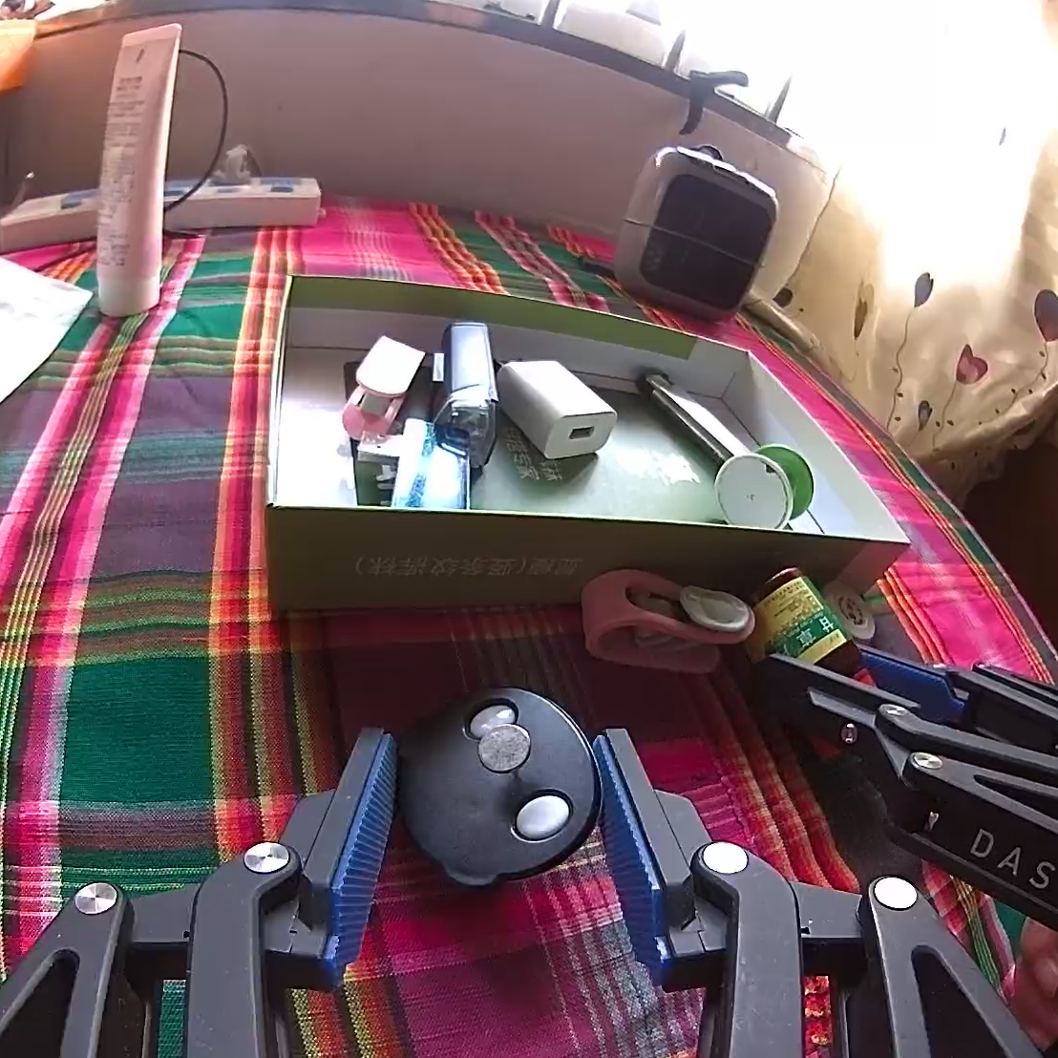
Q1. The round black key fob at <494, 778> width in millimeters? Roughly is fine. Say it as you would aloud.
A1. Forty millimetres

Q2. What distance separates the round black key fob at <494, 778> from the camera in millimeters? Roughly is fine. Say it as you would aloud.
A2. One hundred fourteen millimetres

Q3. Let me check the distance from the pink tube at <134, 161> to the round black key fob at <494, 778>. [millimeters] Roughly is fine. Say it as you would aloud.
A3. Two hundred eighty millimetres

